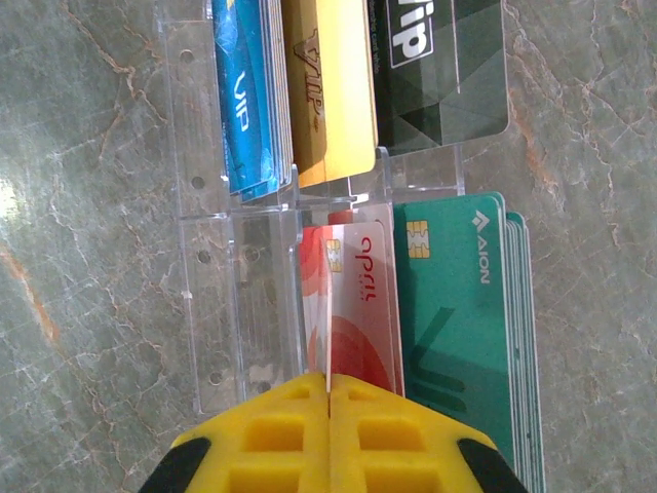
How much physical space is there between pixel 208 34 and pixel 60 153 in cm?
9.2

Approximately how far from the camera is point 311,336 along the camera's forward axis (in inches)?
6.18

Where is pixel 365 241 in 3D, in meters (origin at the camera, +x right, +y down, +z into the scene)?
(0.010, 0.000, 0.123)

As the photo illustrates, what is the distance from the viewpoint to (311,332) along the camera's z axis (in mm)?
157

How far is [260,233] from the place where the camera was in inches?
8.00

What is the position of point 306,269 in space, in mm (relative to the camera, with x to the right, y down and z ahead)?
(-10, 10, 153)

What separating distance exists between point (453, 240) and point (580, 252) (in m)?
0.162

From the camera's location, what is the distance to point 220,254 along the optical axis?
7.91 inches

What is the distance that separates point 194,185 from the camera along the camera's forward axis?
7.81 inches

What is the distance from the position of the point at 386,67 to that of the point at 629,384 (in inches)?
9.42

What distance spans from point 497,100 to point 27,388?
235 mm

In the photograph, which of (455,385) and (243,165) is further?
(243,165)

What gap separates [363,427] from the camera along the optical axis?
7.1cm

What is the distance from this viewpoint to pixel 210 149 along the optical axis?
0.652 ft

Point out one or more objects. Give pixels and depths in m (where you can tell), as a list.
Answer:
- pale red-blotched credit card (354, 298): 0.129 m
- clear tray (217, 309)

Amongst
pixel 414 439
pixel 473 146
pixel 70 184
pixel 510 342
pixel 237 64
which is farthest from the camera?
pixel 473 146

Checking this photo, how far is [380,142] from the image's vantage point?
130 millimetres

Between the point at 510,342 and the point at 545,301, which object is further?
the point at 545,301
